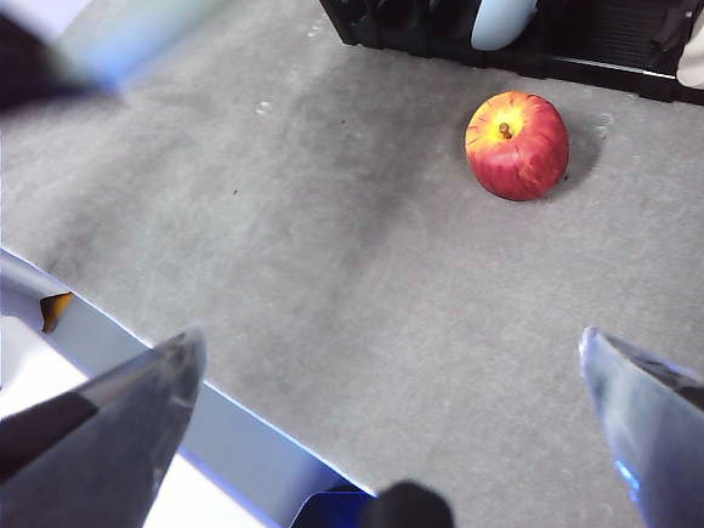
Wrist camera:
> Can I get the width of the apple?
approximately 0.068 m
